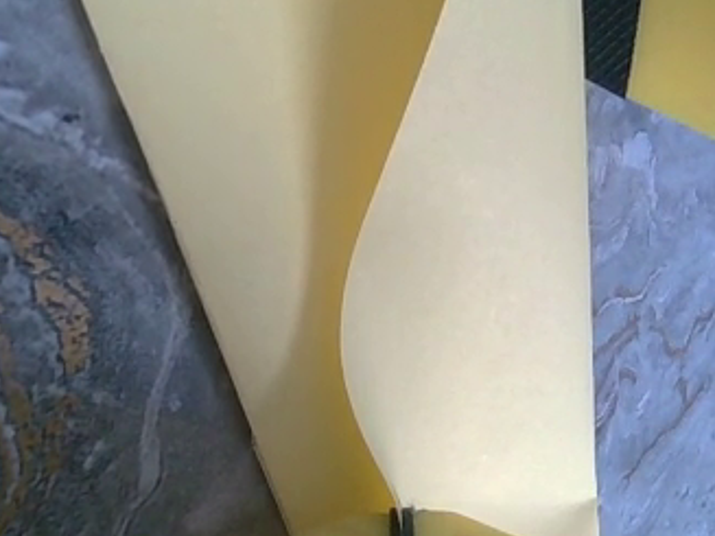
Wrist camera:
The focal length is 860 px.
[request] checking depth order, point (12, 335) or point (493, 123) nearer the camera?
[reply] point (12, 335)
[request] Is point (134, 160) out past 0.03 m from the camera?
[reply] yep
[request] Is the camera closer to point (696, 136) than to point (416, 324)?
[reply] nope
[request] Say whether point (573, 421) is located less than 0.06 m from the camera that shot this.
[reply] nope
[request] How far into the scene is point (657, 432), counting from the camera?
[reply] about 0.174 m
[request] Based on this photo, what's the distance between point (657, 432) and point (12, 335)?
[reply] about 0.141 m
